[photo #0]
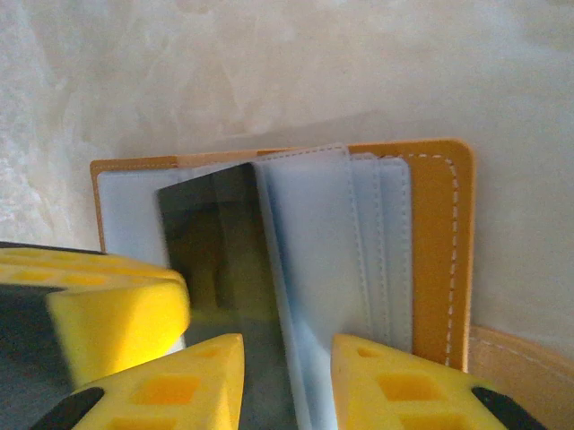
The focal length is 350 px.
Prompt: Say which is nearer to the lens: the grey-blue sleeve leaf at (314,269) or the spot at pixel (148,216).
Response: the grey-blue sleeve leaf at (314,269)

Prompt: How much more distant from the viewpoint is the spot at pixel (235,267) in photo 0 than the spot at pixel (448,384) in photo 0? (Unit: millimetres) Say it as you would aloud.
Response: thirty-seven millimetres

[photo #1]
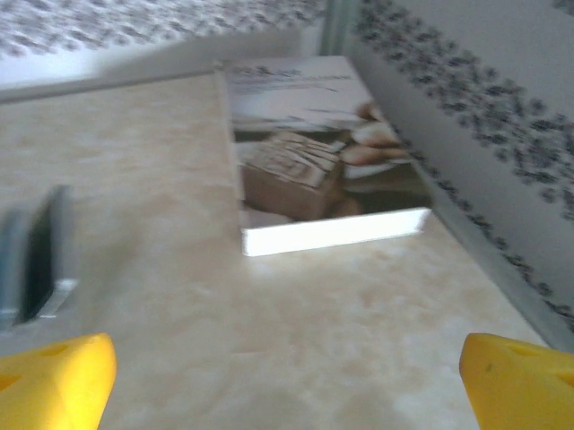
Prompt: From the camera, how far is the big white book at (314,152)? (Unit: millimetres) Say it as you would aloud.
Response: three hundred forty-four millimetres

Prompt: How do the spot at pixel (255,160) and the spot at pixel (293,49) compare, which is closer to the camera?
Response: the spot at pixel (255,160)

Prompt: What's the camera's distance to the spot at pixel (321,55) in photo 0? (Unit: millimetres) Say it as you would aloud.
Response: ninety-two millimetres

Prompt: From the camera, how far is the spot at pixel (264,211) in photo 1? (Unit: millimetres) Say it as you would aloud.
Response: two hundred ninety-three millimetres

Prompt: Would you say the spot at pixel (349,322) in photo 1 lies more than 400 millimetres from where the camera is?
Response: no

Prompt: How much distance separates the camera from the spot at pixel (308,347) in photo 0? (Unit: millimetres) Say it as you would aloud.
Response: ninety-eight millimetres

